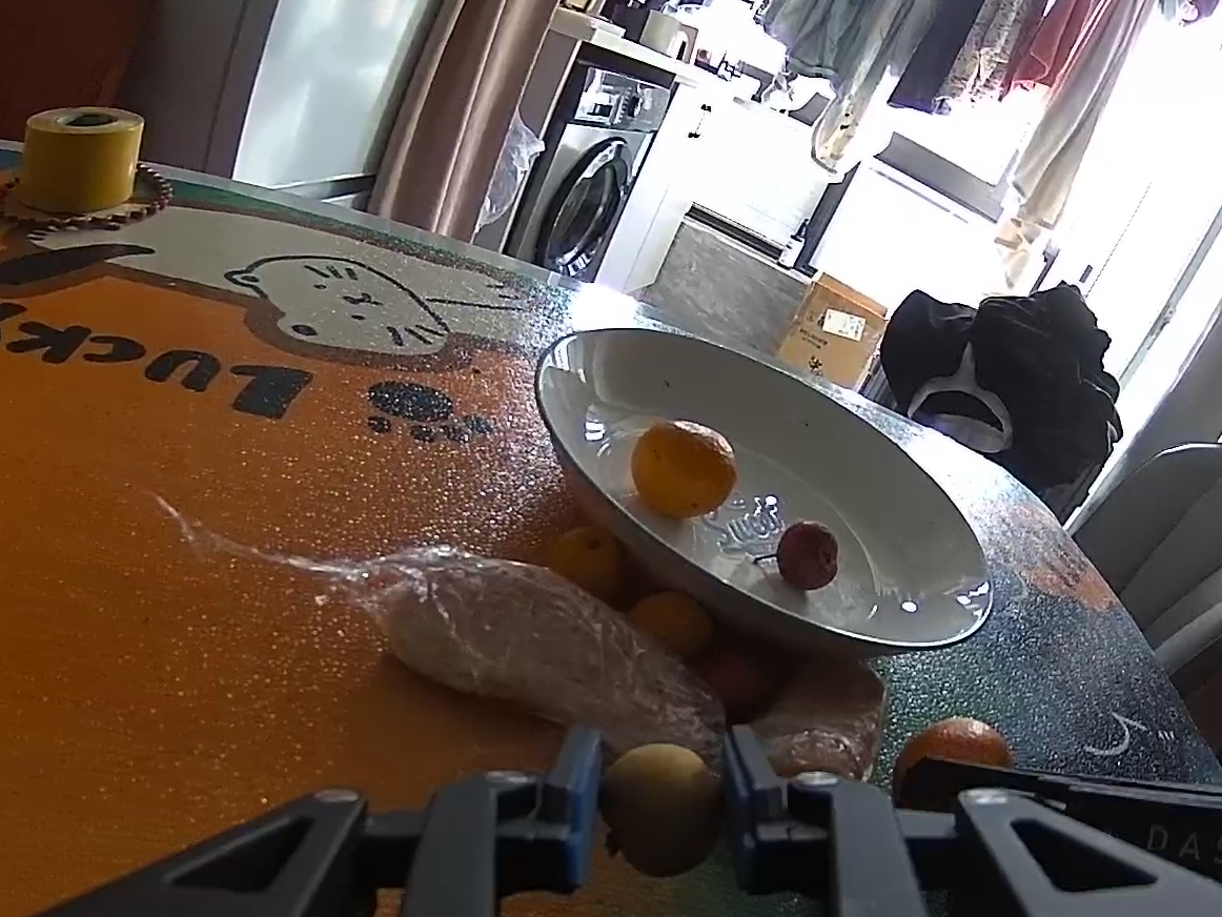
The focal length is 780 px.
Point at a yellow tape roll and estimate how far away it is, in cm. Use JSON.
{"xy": [81, 154], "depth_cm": 30.5}
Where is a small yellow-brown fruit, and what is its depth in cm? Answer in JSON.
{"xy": [659, 794], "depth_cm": 12.6}
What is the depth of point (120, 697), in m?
0.154
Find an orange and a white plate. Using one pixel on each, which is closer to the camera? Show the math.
Orange: pixel (683, 462), depth ≈ 28.8 cm
White plate: pixel (911, 585), depth ≈ 32.1 cm
Compare the depths: 28.8 < 32.1
Answer: orange
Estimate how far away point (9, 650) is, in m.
0.145
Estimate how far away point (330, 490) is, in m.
0.245
